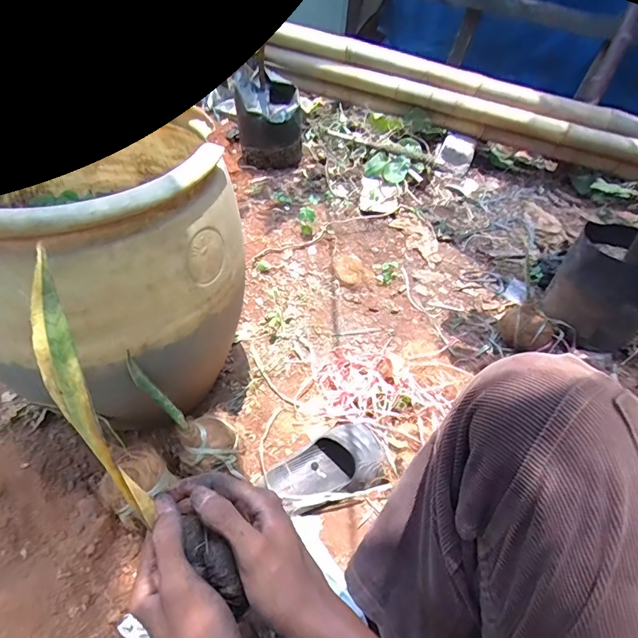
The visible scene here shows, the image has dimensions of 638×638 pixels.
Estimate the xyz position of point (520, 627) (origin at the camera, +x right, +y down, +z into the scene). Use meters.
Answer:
(0.124, 0.190, 0.262)

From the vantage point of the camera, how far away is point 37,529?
68.4 cm

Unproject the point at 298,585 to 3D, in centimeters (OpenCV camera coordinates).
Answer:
(-1.4, 17.2, 27.5)

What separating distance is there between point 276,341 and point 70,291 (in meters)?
0.55

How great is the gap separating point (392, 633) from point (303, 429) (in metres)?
0.41

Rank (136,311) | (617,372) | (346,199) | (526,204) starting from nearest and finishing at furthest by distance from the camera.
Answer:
(136,311) < (617,372) < (346,199) < (526,204)

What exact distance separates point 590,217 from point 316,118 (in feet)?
3.81

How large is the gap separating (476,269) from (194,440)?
38.38 inches

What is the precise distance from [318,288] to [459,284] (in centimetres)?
41.7

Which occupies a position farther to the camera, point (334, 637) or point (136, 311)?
point (136, 311)

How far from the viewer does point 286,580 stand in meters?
0.27

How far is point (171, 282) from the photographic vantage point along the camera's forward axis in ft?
1.81

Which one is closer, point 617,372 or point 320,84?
point 617,372

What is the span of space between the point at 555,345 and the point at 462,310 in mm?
239

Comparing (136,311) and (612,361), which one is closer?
(136,311)

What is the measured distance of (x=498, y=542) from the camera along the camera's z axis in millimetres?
270

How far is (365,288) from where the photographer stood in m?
1.18

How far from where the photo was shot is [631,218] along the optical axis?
5.586 ft

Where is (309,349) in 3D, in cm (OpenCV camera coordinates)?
(-2.2, 7.0, 98.6)

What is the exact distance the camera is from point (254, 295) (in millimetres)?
1120

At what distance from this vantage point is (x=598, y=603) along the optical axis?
23.6 cm

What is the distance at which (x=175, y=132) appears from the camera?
763mm

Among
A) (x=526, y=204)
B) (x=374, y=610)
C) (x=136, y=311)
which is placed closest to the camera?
(x=374, y=610)
